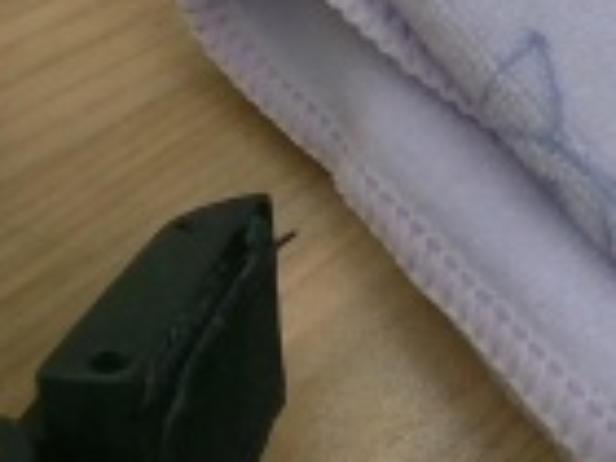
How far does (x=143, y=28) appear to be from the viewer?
14.5cm

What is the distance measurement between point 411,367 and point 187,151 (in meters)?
0.04

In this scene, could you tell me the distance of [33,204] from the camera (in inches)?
5.26

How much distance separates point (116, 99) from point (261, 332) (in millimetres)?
61

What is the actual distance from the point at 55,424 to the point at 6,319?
5.9 cm

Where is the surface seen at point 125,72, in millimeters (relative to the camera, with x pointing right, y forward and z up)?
(-25, 142, 23)

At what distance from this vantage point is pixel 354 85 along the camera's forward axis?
11.6cm

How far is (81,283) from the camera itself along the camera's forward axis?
0.13 m

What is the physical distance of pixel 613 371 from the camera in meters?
0.08

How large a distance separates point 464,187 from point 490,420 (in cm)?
3.7

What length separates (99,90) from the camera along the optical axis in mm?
141

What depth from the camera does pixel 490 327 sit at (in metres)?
0.09

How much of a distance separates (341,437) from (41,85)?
2.63 inches

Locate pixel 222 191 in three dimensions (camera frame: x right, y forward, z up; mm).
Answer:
(-11, 132, 5)

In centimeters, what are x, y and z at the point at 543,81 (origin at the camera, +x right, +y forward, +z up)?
(2.6, 10.1, 1.6)

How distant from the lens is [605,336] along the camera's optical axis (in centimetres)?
8.3

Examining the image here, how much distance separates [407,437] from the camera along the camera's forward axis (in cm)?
11.5
